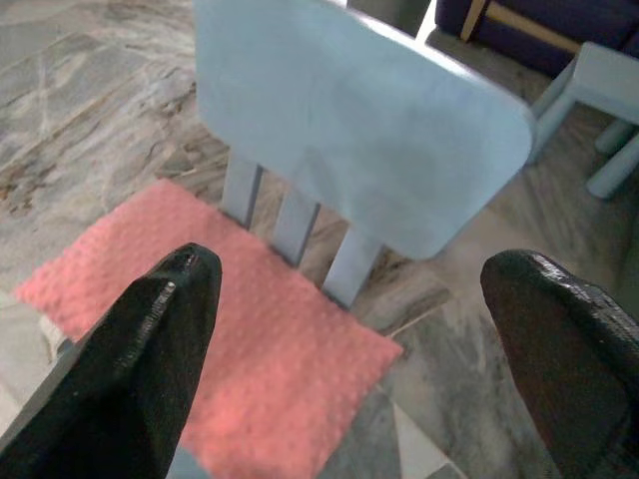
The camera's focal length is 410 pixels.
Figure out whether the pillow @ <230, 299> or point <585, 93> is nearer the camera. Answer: the pillow @ <230, 299>
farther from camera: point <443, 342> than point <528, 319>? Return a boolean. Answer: true
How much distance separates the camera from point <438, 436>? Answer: about 79.1cm
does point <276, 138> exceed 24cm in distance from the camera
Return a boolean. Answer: true
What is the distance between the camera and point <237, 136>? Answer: about 47.7cm
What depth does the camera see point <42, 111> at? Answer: about 113.1cm
